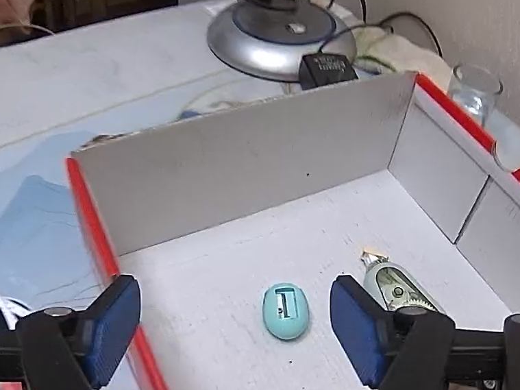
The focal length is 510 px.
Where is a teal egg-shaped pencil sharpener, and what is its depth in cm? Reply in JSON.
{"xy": [285, 310], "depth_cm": 33.6}
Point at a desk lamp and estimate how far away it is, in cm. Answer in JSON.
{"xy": [276, 35], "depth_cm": 58.4}
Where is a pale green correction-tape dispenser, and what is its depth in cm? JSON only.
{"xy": [399, 290], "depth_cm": 35.7}
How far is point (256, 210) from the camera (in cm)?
42.2
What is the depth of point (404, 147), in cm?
44.4
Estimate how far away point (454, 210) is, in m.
0.400
